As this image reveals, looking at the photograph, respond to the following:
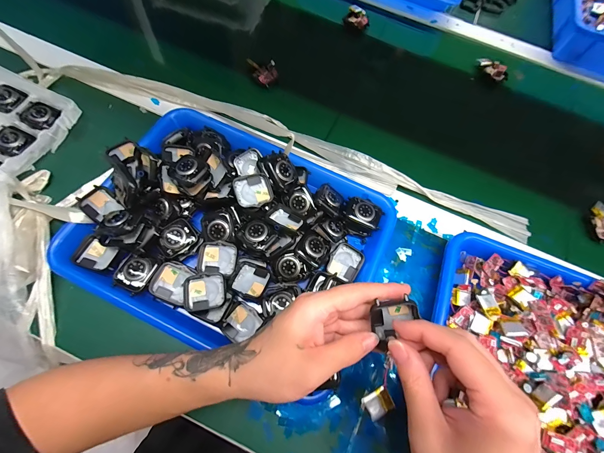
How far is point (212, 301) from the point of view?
0.938ft

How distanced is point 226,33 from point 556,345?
1087 millimetres

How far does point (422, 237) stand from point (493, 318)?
4.69 inches

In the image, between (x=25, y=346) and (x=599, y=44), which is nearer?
(x=25, y=346)

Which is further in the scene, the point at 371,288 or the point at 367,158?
the point at 367,158

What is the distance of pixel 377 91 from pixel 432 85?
186 millimetres

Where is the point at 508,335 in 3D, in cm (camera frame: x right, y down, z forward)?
(20.2, 10.7, 26.4)

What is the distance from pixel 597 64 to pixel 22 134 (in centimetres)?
92.1

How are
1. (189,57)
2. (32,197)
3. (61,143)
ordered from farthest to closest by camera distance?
1. (189,57)
2. (61,143)
3. (32,197)

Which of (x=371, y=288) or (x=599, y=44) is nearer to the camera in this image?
(x=371, y=288)

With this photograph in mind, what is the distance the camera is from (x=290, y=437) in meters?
0.269

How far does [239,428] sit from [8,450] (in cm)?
17.3

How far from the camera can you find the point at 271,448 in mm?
263

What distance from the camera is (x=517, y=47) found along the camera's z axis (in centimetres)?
52.6

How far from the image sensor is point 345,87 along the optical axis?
1014 millimetres

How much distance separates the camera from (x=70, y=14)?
683 mm

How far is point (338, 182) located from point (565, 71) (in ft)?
1.711

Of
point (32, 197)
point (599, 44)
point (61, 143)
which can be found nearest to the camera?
point (32, 197)

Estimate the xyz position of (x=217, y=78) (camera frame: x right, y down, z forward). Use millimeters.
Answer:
(-319, -559, 1024)

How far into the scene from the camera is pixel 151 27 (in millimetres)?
832

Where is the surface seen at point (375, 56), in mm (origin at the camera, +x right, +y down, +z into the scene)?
(254, -588, 936)

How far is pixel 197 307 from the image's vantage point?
0.284 m

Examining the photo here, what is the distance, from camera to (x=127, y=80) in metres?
0.402
